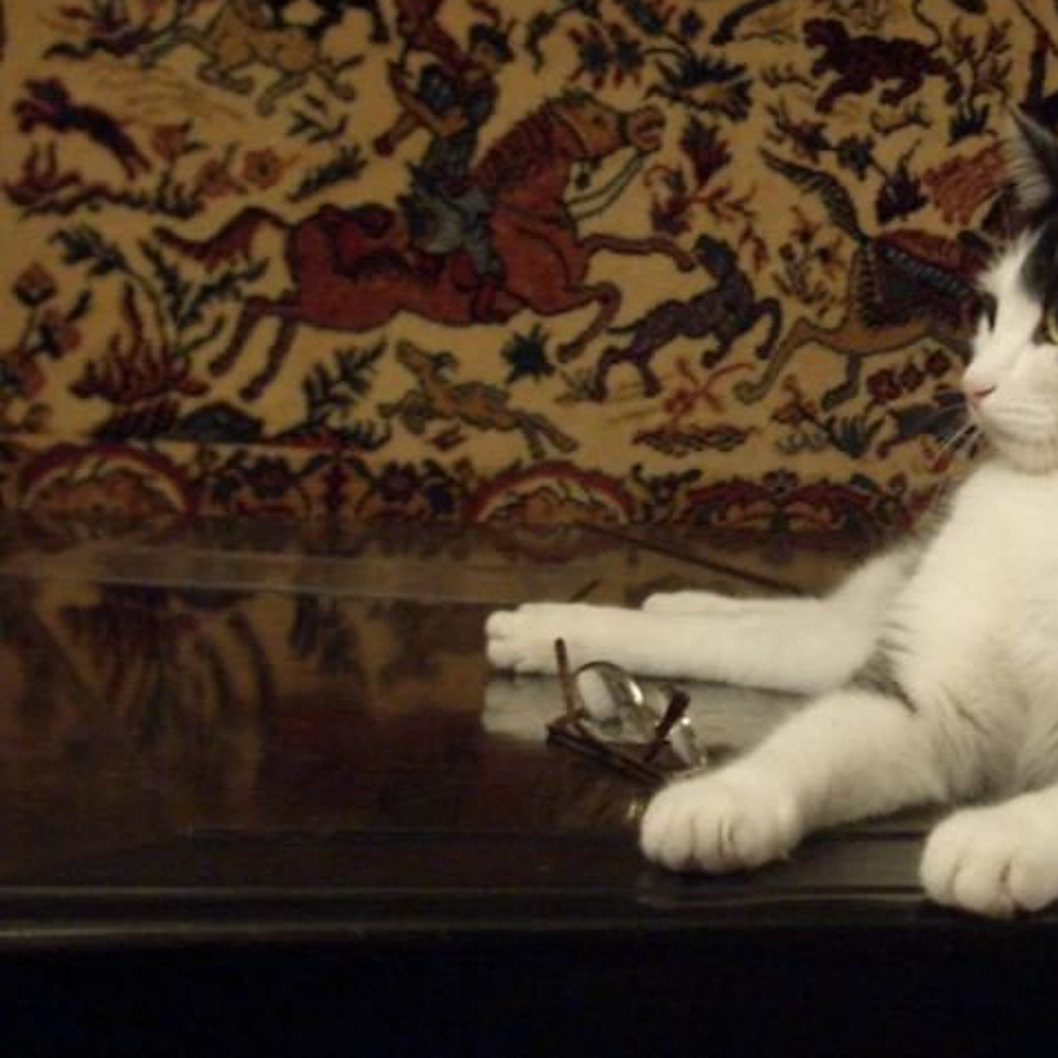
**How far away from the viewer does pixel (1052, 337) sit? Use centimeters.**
82.5cm

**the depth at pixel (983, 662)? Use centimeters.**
79.8cm

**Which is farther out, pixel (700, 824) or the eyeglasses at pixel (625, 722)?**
the eyeglasses at pixel (625, 722)

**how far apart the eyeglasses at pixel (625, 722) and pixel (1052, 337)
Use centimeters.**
21.3cm

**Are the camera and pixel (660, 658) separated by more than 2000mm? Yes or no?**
no

